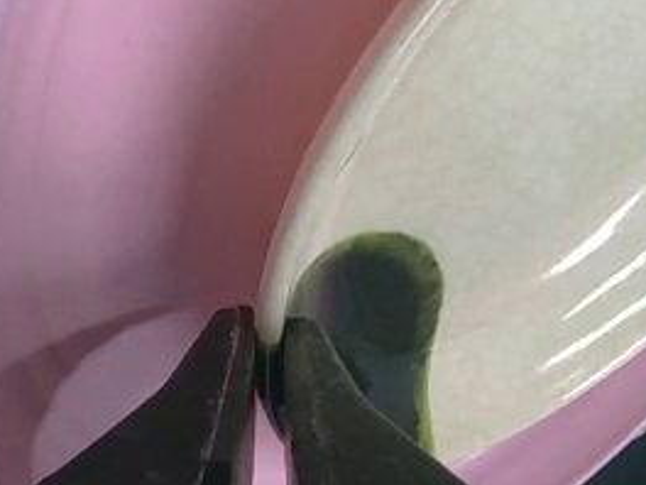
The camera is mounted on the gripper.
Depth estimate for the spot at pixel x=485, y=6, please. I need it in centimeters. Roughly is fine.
15 centimeters
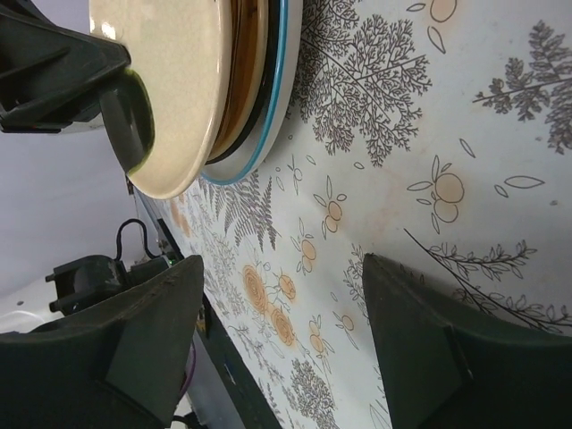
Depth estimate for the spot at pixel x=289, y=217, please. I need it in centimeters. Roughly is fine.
20 centimeters
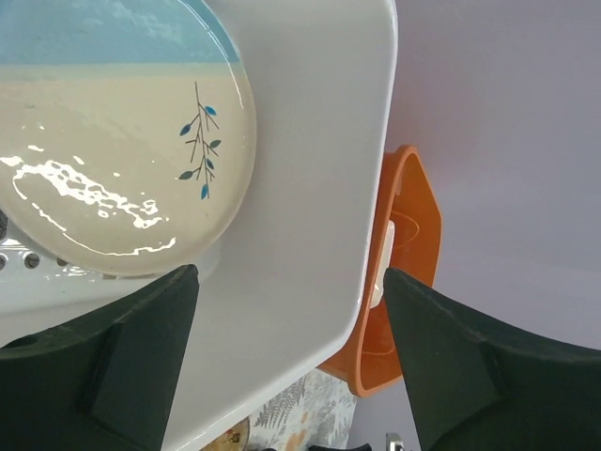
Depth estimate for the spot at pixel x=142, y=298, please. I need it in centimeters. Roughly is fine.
10 centimeters
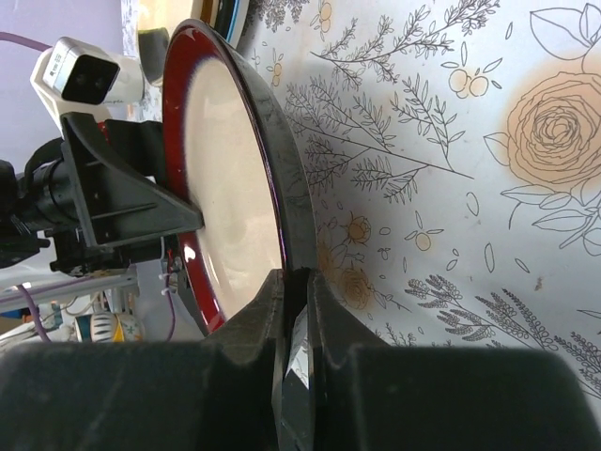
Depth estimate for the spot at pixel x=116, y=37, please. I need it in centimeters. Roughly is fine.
68 centimeters
